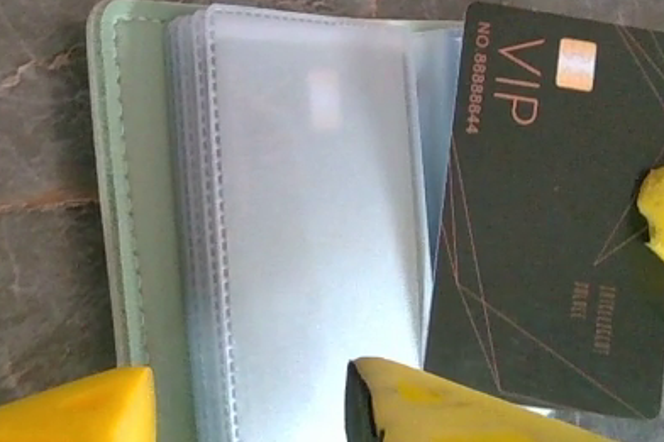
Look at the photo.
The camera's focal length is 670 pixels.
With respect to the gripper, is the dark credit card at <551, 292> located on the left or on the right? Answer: right
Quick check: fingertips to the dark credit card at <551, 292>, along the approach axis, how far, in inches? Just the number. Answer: 1.8
